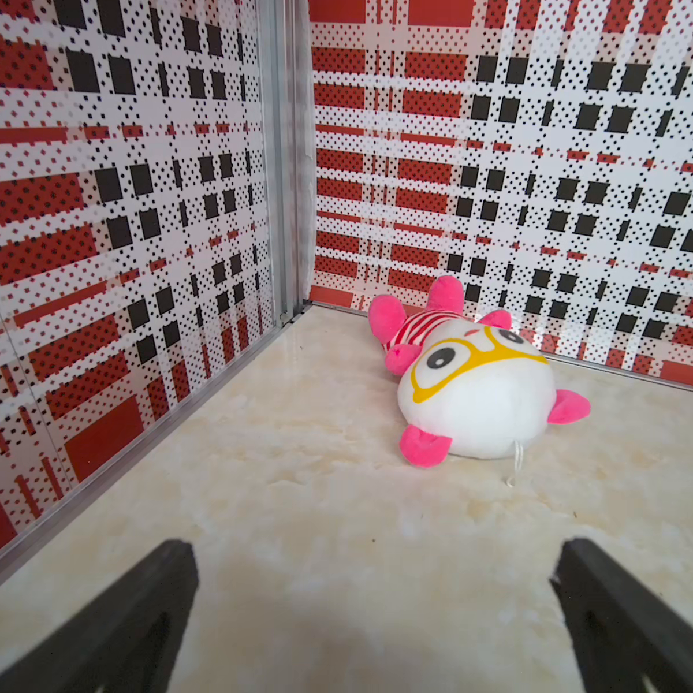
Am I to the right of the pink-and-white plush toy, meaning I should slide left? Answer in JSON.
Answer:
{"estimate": false}
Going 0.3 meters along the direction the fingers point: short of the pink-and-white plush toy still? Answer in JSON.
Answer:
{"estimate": false}
